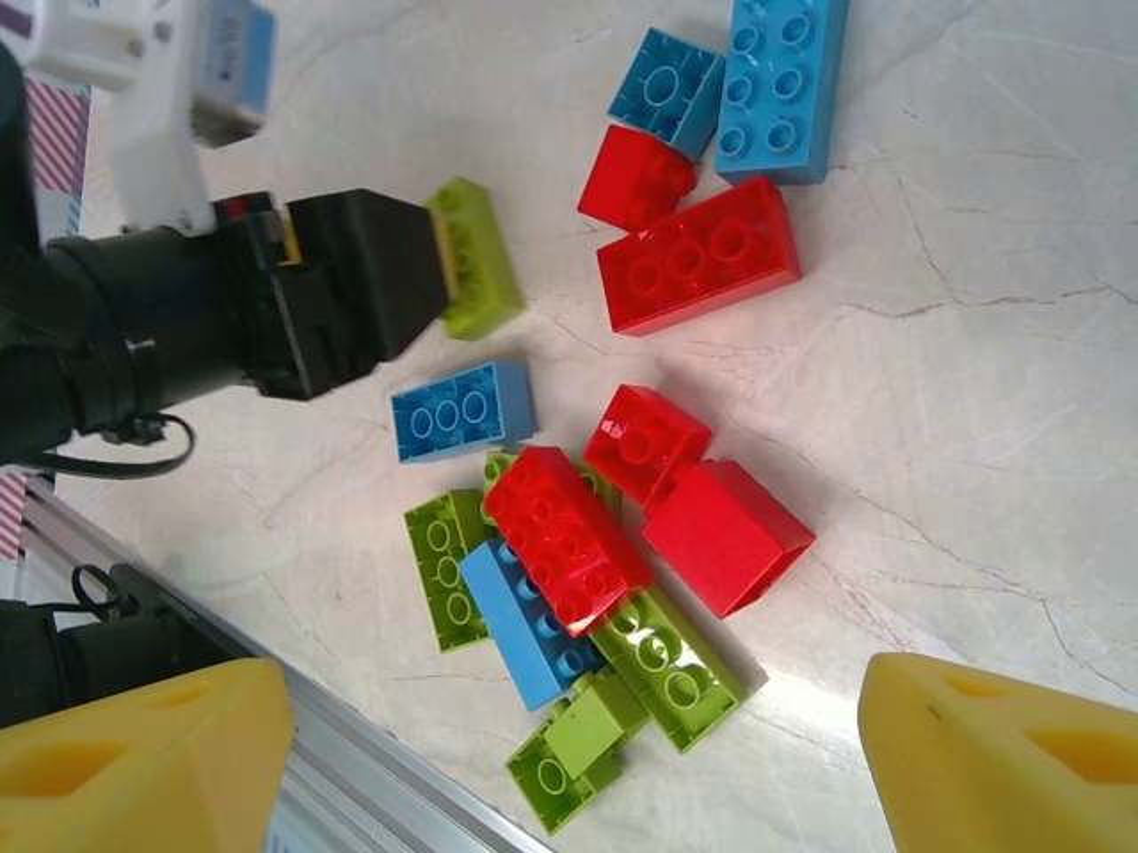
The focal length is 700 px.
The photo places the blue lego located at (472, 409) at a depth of two hundred ninety-four millimetres.
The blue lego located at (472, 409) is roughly thirty-two millimetres across.
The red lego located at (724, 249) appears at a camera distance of two hundred twenty-eight millimetres.
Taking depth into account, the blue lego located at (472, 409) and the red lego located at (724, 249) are one hundred twenty-three millimetres apart.
